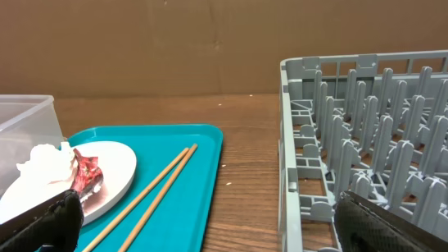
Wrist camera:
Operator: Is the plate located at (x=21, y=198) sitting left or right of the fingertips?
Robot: Left, I think.
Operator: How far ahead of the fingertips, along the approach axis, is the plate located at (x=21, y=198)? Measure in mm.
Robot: The plate located at (x=21, y=198) is 213 mm ahead.
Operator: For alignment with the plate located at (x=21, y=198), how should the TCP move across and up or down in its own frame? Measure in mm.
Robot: It's 266 mm left and 202 mm down.
